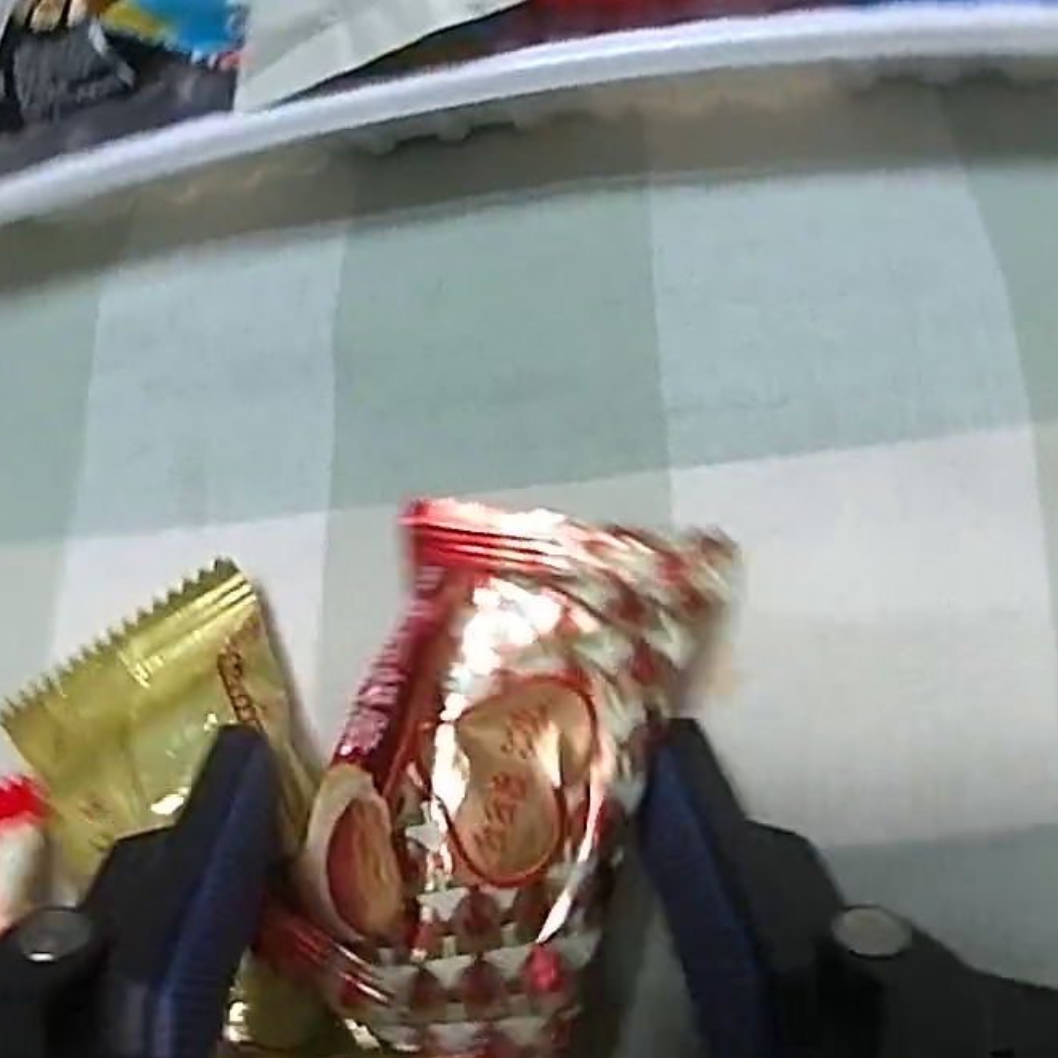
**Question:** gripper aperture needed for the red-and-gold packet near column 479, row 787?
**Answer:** 3.7 cm

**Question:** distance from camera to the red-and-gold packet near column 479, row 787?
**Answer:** 11.5 cm

